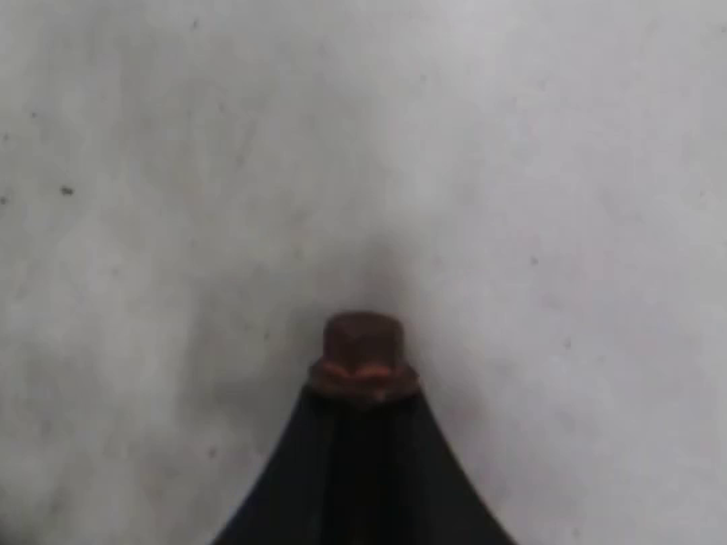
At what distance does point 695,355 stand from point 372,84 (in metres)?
0.072

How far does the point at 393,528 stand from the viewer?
0.302 ft

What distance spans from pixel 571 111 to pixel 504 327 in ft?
0.123

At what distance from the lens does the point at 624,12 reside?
107 mm

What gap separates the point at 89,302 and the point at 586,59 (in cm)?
9.2

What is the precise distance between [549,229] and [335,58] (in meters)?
0.045

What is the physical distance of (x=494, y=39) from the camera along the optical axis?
0.106m

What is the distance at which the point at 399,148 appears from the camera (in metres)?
0.108

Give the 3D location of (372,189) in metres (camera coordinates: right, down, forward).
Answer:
(0.001, -0.014, 0.109)

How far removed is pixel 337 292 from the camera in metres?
0.111

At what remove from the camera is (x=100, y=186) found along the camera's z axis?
0.111 meters

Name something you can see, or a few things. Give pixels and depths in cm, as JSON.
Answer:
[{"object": "rusty brown hex-head bolt", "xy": [364, 349], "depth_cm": 9.9}]

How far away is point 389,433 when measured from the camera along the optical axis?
0.094 m

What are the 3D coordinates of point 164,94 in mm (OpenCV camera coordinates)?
(-33, -29, 108)

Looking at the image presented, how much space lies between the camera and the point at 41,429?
0.383 feet
